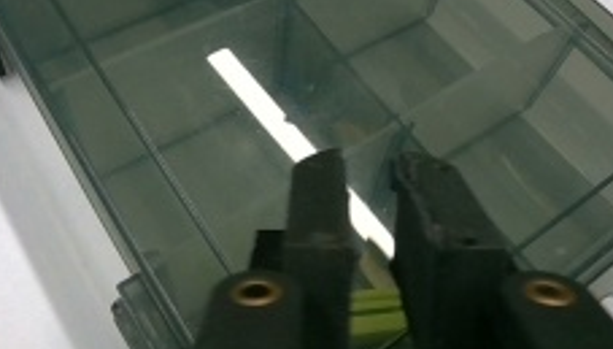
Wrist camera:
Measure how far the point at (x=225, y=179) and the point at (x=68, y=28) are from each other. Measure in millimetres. 67
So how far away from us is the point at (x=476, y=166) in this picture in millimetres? 178
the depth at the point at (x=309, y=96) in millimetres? 172
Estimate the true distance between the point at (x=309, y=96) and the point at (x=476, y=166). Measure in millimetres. 56
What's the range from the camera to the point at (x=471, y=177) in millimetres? 176
